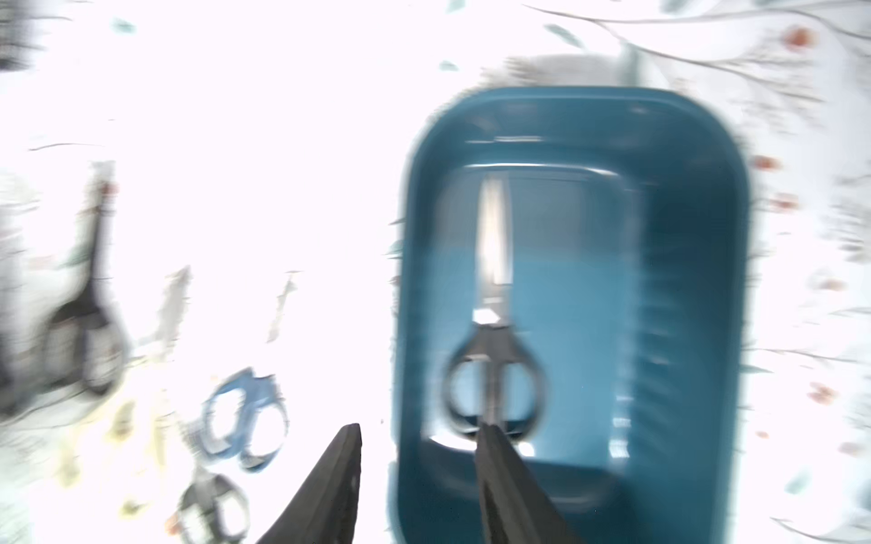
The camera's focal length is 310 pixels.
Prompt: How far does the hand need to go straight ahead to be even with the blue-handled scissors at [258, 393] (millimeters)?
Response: 110 mm

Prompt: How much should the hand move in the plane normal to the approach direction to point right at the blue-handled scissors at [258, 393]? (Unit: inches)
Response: 5.1 in left; 4.0 in down

